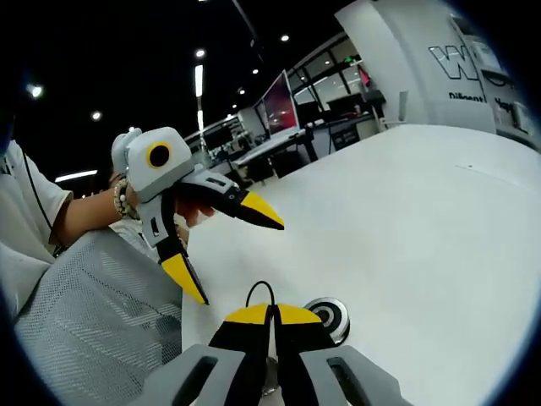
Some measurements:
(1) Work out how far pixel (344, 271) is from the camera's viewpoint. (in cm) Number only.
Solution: 16.7
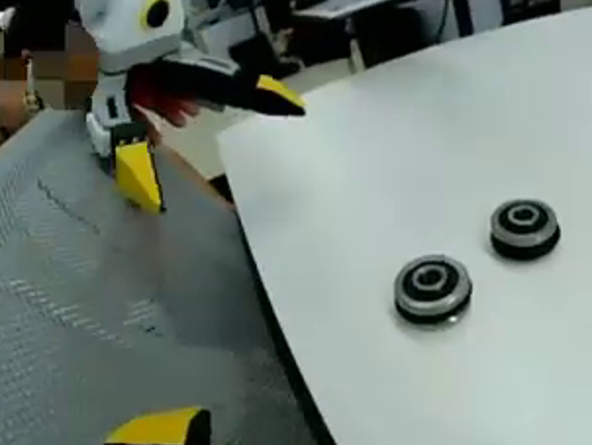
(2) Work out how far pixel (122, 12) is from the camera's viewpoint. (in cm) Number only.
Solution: 24.6
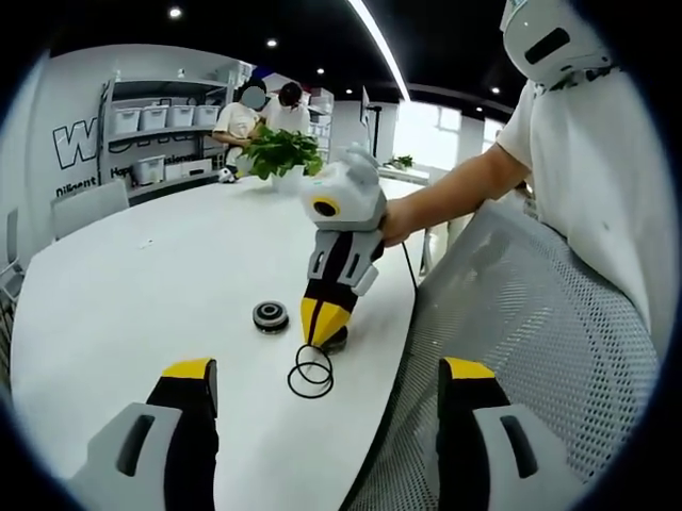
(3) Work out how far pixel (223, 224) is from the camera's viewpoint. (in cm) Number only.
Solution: 56.7
